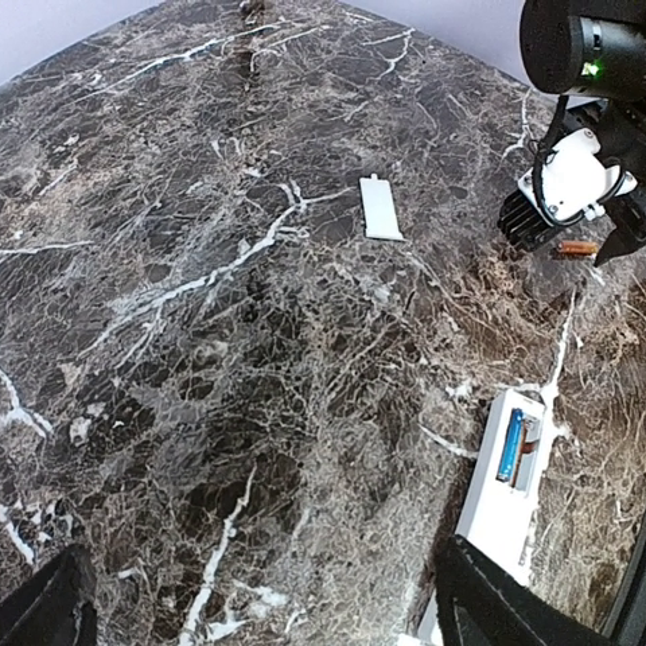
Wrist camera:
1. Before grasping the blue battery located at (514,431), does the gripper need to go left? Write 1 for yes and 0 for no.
0
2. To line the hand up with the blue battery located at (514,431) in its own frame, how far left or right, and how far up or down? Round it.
right by 0.14 m, down by 0.06 m
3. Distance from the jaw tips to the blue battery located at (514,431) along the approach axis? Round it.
0.12 m
